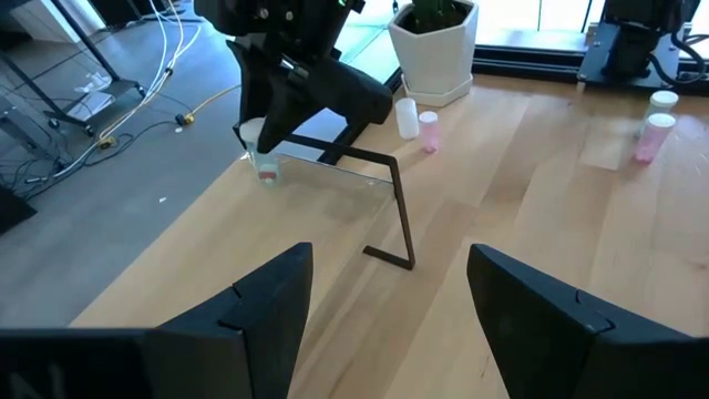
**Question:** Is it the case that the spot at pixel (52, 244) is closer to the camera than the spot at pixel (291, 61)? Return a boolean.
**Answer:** false

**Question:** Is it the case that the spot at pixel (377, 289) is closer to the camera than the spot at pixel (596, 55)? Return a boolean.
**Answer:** true

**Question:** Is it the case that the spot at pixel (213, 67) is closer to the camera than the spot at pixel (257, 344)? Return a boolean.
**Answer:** false

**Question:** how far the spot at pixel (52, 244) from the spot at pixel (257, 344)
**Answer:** 102.0 in

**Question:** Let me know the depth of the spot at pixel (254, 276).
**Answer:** 3.2 in

